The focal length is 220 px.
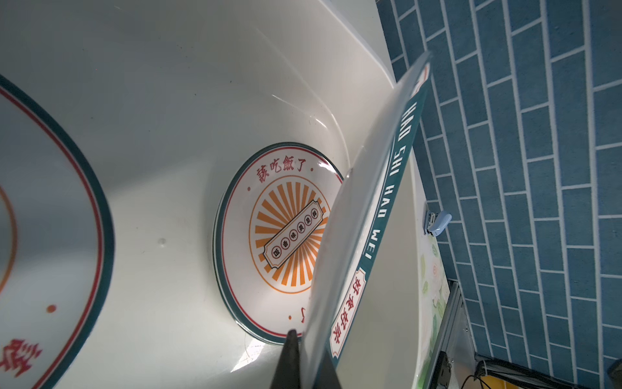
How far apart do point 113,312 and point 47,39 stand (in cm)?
15.0

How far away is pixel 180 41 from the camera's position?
162 millimetres

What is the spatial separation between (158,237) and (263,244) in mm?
82

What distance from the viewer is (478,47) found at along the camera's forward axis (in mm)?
415

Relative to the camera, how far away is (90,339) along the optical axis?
0.128 metres

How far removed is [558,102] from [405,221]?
40.1 cm

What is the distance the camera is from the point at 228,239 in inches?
6.88

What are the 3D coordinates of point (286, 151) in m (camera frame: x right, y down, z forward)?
(-0.016, -0.057, 0.218)

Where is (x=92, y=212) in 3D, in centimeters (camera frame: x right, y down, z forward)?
(-11.0, -0.1, 11.4)

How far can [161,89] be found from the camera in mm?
159

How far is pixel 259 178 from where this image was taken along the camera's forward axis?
0.654 feet

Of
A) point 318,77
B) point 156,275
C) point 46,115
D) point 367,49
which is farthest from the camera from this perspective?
point 318,77

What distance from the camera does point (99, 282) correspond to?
115 mm

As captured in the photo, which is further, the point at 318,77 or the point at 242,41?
the point at 318,77

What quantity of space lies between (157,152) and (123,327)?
0.110 meters

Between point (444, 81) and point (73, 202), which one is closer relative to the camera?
point (73, 202)

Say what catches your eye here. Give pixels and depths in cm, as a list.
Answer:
- orange sunburst (282, 232): 21.7 cm

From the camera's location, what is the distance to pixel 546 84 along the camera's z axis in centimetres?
38.3
